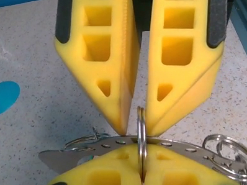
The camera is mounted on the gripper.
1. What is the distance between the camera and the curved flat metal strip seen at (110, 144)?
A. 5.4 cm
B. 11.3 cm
B
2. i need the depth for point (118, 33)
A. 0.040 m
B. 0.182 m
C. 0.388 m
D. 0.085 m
D
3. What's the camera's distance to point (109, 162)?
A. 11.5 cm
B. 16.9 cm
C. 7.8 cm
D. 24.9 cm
C
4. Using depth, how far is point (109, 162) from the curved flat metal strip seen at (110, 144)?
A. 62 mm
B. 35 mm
B
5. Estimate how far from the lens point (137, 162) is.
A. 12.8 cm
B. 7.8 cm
B
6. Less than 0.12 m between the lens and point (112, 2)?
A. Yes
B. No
A
